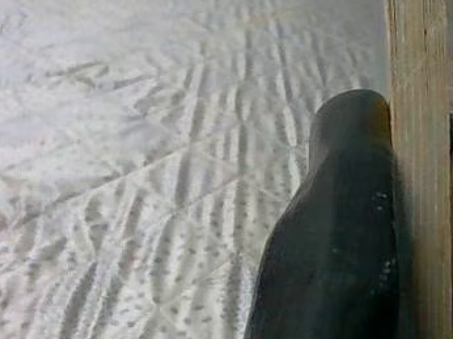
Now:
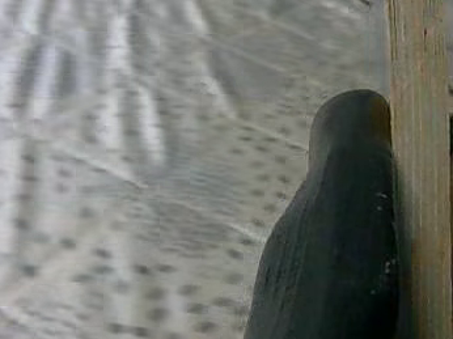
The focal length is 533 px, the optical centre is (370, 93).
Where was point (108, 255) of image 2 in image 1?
out of view
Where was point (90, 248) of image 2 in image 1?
out of view
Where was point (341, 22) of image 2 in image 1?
out of view
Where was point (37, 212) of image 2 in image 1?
out of view
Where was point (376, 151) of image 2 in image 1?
on the gripper
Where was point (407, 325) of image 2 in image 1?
on the gripper
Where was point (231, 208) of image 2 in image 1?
out of view
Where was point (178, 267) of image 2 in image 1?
out of view
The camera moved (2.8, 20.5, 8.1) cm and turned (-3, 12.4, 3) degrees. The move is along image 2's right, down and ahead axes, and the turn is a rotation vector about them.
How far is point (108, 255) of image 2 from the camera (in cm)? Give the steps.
Match in image 1: out of view, so can't triangulate
Depth by eye ≈ 28.9 cm
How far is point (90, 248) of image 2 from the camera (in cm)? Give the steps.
Match in image 1: out of view, so can't triangulate
Depth by eye ≈ 29.2 cm
